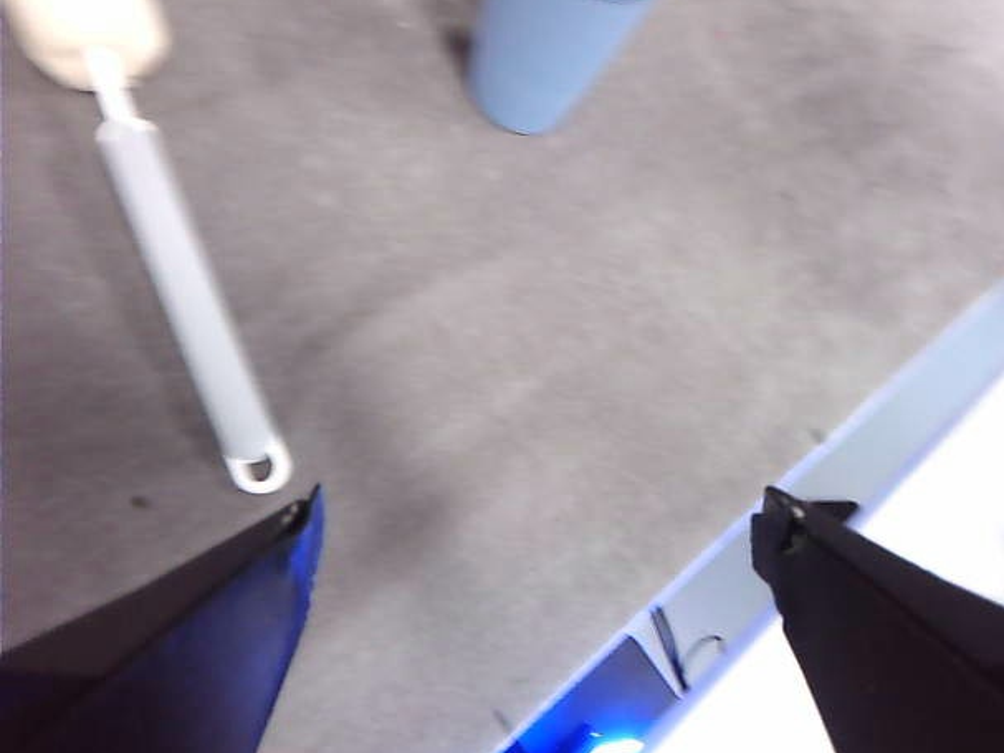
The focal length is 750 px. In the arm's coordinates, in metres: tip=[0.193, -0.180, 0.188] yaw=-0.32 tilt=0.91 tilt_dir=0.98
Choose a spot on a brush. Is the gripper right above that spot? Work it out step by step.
Brush: at (174, 295)
Where the gripper would land: (388, 657)
Gap right in the picture ≈ -0.099 m
Gap up in the picture ≈ 0.127 m
Picture right, in the arm's axes = (cos(yaw), sin(yaw)) = (cos(-0.32), sin(-0.32)) = (0.949, -0.315)
Picture up, in the arm's axes = (-sin(yaw), cos(yaw)) = (0.315, 0.949)
Move = gap right × picture right + gap up × picture up = -0.099 × (0.949, -0.315) + 0.127 × (0.315, 0.949) = (-0.054, 0.152) m
Goal = tip + move = (0.193, -0.180) + (-0.054, 0.152) = (0.139, -0.028) m
Length of the move = √((-0.054)² + 0.152²) = 0.161 m
Lined up (within 0.02 m)? 0.161 ≥ 0.02, so no
